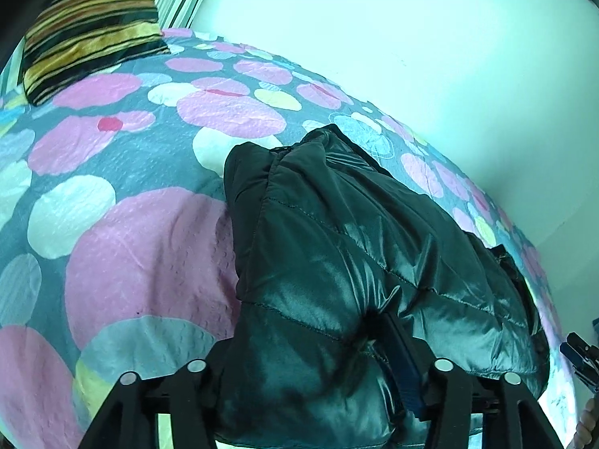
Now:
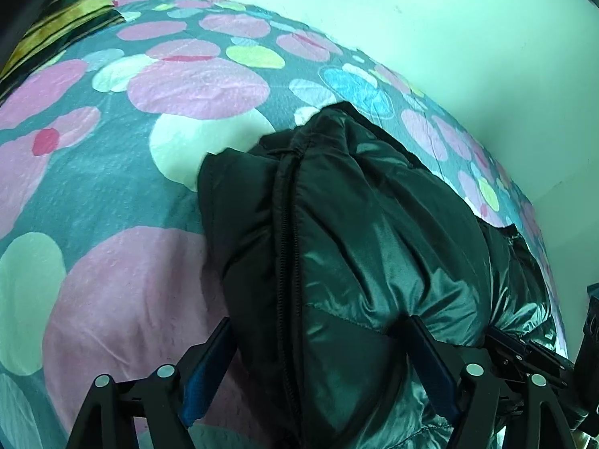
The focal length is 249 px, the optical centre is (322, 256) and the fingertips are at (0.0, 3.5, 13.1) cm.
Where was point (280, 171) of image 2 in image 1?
[277, 157]
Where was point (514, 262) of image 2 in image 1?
[499, 276]
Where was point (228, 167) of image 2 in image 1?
[247, 151]
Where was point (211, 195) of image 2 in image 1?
[234, 168]
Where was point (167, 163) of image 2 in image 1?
[204, 158]
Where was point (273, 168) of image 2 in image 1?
[273, 155]
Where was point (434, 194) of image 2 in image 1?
[398, 190]
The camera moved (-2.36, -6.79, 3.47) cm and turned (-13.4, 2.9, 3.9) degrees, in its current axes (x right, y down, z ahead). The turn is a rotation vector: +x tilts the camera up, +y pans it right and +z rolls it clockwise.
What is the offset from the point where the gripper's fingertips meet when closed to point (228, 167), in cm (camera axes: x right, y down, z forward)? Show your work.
In image 1: (247, 151)
Lens distortion: too large to triangulate
Estimated depth ≈ 11.4 cm
Right of the camera ≈ -4.8 cm
Down from the camera ≈ -4.5 cm
From the fingertips = (right, down, depth) − fingertips = (-4.8, -4.5, 11.4) − (0.0, 3.5, 13.1) = (-4.8, -8.0, -1.7) cm
Would closing now pinch that exact spot? no
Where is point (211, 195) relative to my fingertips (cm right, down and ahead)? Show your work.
In image 1: (234, 168)
Lens distortion: large, but it has little effect on this depth
Without the rotation = (234, 168) rotated by (13.4, -2.9, -3.9) degrees = (199, 100)
Shift in y = 100 − 195 = -95 px
Pixels from centre = 100 − 256 = -156 px
Depth = (focal length × move down − pixels from centre × move ahead) ÷ shift = (249 × (-6.79) − (-156) × 3.47) ÷ (-95) = (-1690.71 − (-541.32)) ÷ (-95) = -1149.39 ÷ (-95) = 12.1 cm
Right of the camera ≈ -5.9 cm
Down from the camera ≈ -3.3 cm
From the fingertips = (right, down, depth) − fingertips = (-5.9, -3.3, 12.1) − (0.0, 3.5, 13.1) = (-5.9, -6.8, -1.0) cm
Would closing now pinch that exact spot? no
